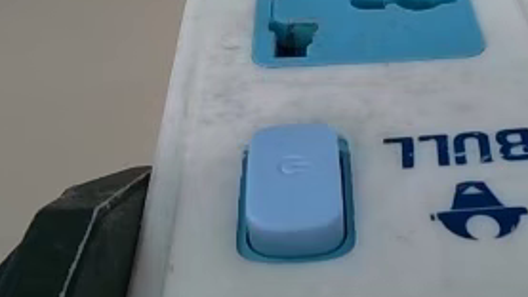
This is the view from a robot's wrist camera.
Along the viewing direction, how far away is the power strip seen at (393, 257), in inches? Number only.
3.0

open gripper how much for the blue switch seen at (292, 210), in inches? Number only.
0.4

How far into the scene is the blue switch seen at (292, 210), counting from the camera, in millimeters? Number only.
77

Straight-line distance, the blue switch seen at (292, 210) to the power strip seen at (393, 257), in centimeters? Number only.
1.1

